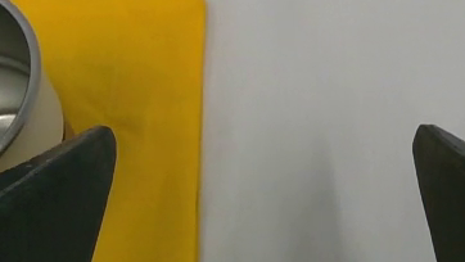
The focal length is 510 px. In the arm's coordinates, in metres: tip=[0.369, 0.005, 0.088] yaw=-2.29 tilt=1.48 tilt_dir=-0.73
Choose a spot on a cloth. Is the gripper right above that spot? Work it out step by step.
Cloth: pixel (121, 54)
Where the gripper would land: (252, 218)
Error right in the picture ≈ -0.066 m
Error up in the picture ≈ 0.077 m
Picture right, in the arm's axes = (cos(yaw), sin(yaw)) = (cos(-2.29), sin(-2.29)) = (-0.659, -0.752)
Picture up, in the arm's axes = (-sin(yaw), cos(yaw)) = (0.752, -0.659)
Move = error right * picture right + error up * picture up = -0.066 * (-0.659, -0.752) + 0.077 * (0.752, -0.659) = (0.101, -0.001) m
New position = tip + move = (0.369, 0.005) + (0.101, -0.001) = (0.470, 0.004) m
Distance to move = sqrt(0.101^2 + (-0.001)^2) = 0.101 m
Lined up (within 0.02 m)? 0.101 >= 0.02, so no
